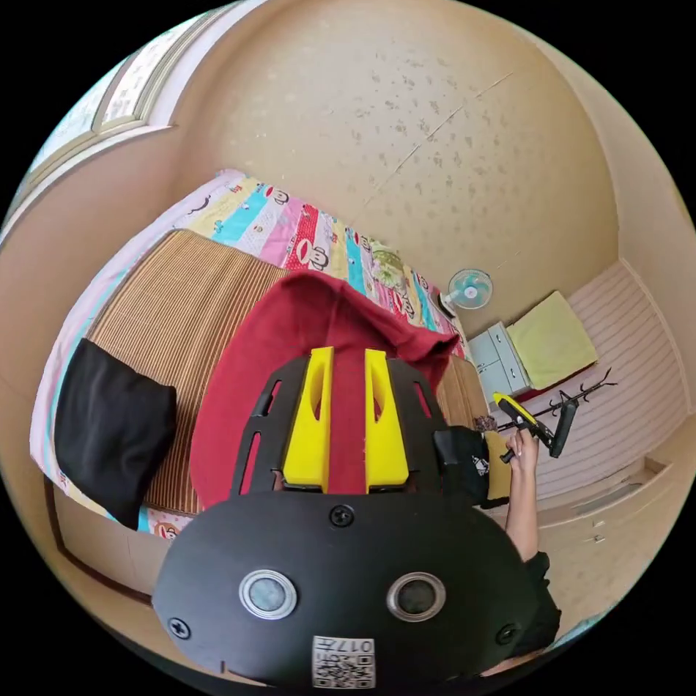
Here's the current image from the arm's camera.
Work out whether the spot at 300,223 or the spot at 515,321 is the more distant one.
spot at 515,321
Work out whether the spot at 478,283 or the spot at 305,508 is the more distant one.
spot at 478,283
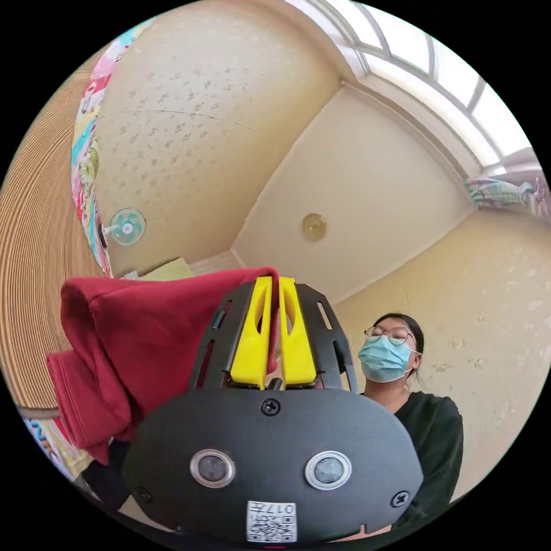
Work out whether the spot at 344,211 or the spot at 330,289 is the more distant one.
spot at 330,289
Work out whether the spot at 163,171 or the spot at 239,149 is the more distant one.
spot at 239,149
